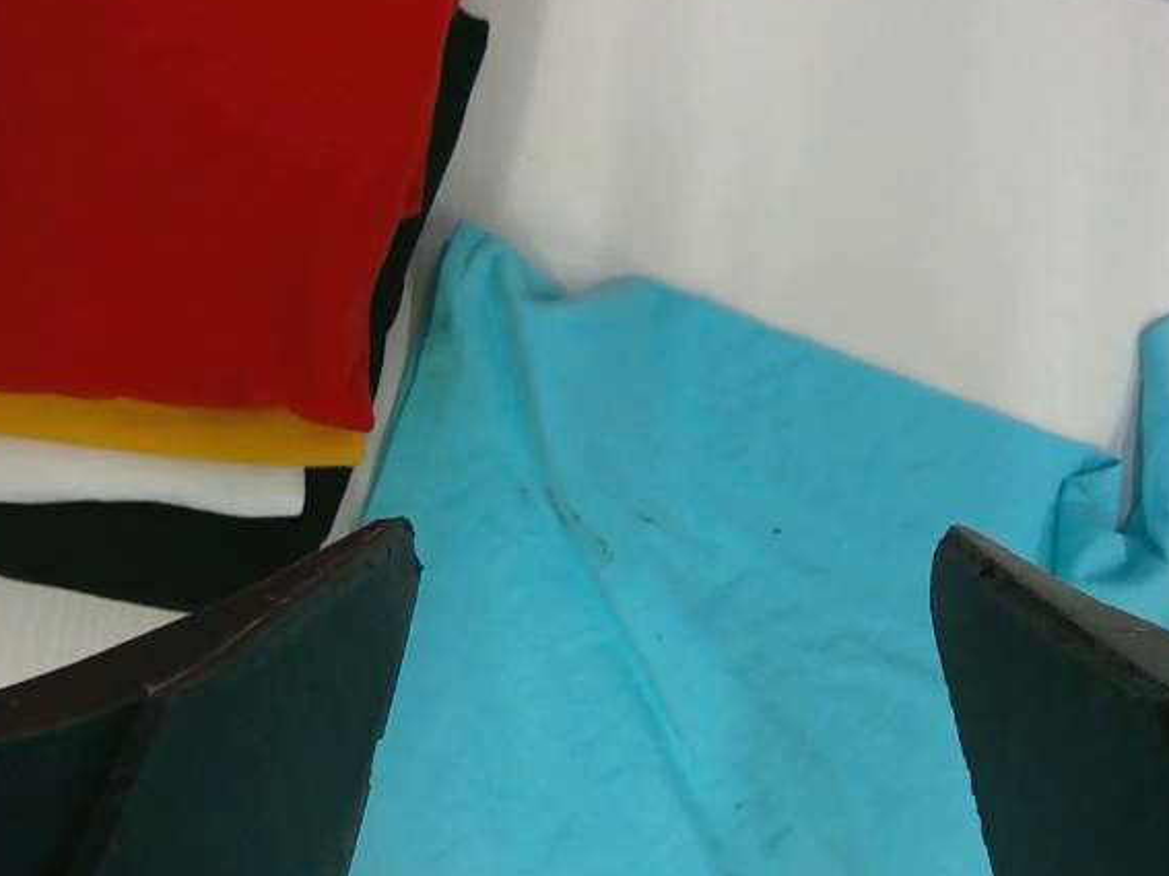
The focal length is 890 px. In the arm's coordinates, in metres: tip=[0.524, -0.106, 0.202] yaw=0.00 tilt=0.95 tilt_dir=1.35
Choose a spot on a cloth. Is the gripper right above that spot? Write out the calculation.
Cloth: at (106, 122)
Where the gripper would land: (519, 509)
Offset right in the image ≈ -0.107 m
Offset up in the image ≈ 0.092 m
Image right, in the arm's axes = (cos(yaw), sin(yaw)) = (cos(0.00), sin(0.00)) = (1.000, 0.000)
Image up, in the arm's axes = (-sin(yaw), cos(yaw)) = (0.000, 1.000)
Move = offset right · image right + offset up · image up = -0.107 · (1.000, 0.000) + 0.092 · (0.000, 1.000) = (-0.107, 0.092) m
Goal = tip + move = (0.524, -0.106) + (-0.107, 0.092) = (0.417, -0.014) m
Length of the move = √((-0.107)² + 0.092²) = 0.141 m
Lined up (within 0.02 m)? 0.141 ≥ 0.02, so no
